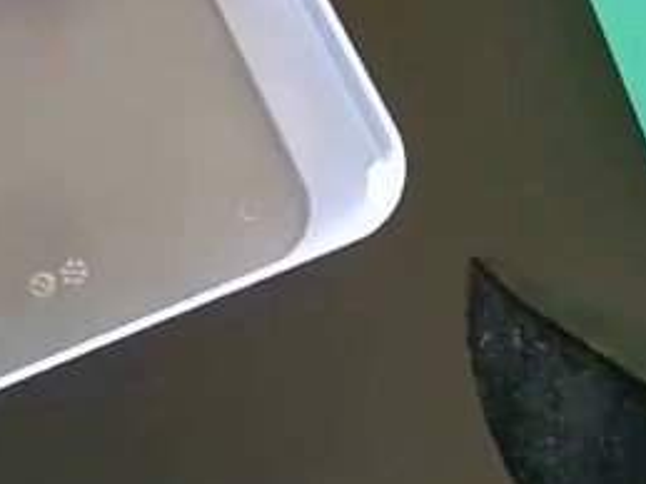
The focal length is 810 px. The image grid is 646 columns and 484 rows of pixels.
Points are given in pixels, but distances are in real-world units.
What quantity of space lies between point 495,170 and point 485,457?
9.1 cm

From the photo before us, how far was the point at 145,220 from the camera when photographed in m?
0.252

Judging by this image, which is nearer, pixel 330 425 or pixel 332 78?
pixel 332 78

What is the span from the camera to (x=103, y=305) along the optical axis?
24.4 centimetres

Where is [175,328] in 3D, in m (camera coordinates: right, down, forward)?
(-0.046, 0.026, 0.249)

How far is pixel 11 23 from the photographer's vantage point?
0.839ft

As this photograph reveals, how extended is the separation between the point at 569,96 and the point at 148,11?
14.8 cm

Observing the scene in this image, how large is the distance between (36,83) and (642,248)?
8.13 inches

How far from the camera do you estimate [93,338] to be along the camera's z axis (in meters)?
0.241

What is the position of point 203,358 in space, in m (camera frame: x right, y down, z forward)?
(-0.037, 0.035, 0.250)

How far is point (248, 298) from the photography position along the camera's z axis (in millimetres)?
257

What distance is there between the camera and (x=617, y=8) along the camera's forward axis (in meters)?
0.274

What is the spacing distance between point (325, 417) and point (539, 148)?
0.116 m

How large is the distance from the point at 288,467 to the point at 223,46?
0.136 meters

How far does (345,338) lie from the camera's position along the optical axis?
0.855 feet

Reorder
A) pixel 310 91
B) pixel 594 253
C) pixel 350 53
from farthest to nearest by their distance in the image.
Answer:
pixel 594 253 → pixel 310 91 → pixel 350 53

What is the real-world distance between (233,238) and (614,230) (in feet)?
0.415

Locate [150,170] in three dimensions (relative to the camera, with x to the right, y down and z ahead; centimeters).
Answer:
(-5.5, -2.3, 25.6)

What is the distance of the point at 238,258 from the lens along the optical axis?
0.255m

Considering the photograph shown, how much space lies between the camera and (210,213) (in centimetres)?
25.7

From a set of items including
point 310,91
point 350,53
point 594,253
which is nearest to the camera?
point 350,53

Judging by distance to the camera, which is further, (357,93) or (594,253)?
(594,253)

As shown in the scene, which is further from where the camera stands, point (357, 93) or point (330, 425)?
point (330, 425)
